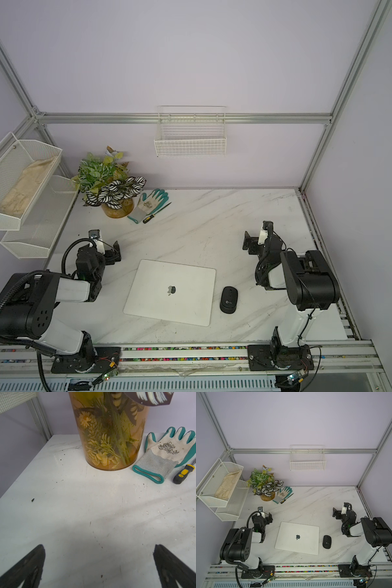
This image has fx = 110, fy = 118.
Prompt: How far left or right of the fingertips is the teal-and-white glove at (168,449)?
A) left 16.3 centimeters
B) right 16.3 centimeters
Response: B)

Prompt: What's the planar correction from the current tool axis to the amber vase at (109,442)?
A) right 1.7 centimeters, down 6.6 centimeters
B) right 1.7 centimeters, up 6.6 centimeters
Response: B)

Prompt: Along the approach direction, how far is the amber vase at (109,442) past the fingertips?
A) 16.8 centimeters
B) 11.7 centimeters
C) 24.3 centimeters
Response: A)

